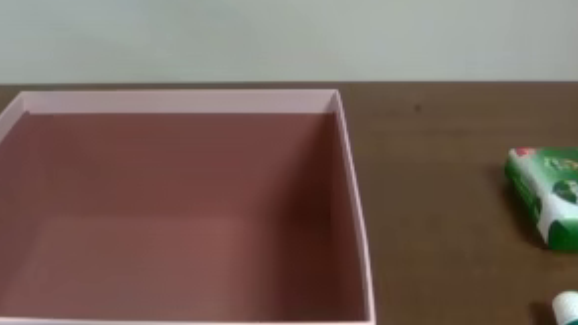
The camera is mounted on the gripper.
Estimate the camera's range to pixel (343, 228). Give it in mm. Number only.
327
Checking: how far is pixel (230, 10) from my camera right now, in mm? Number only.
602
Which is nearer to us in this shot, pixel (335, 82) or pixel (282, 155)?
pixel (282, 155)
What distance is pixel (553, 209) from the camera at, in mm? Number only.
397
